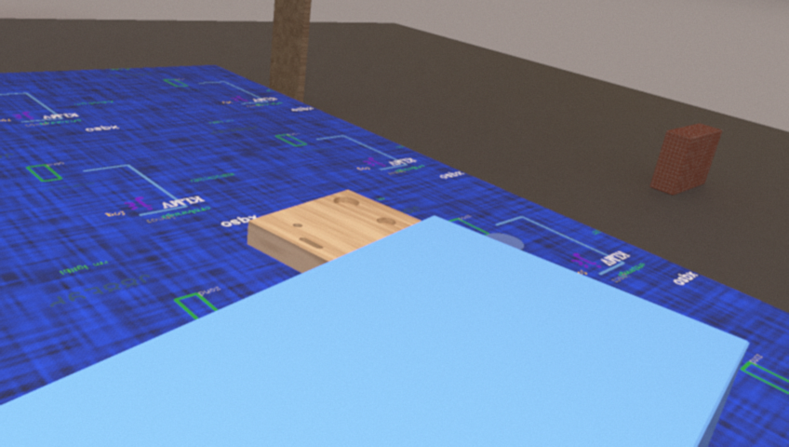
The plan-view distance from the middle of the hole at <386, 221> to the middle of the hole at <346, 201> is 3 centimeters.
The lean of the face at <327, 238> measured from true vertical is 90 degrees.
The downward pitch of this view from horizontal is 23 degrees.
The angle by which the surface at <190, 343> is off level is 0 degrees.
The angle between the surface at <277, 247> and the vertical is 0 degrees.
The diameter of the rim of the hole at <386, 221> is 1 centimeter.
